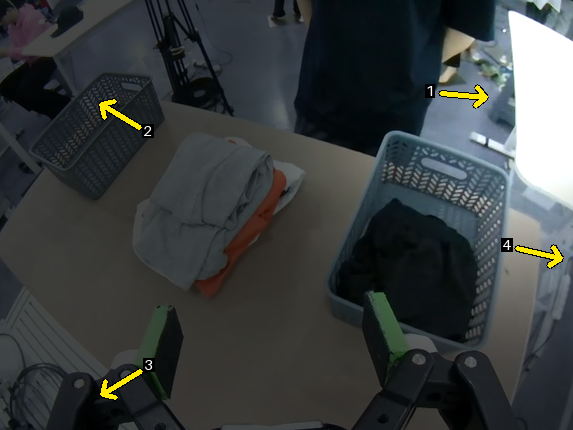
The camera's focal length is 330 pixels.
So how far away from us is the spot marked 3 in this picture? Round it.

8 centimetres

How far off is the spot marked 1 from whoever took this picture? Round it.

204 centimetres

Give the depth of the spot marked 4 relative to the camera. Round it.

130 centimetres

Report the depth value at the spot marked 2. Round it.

78 centimetres

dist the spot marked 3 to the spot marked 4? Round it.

194 centimetres

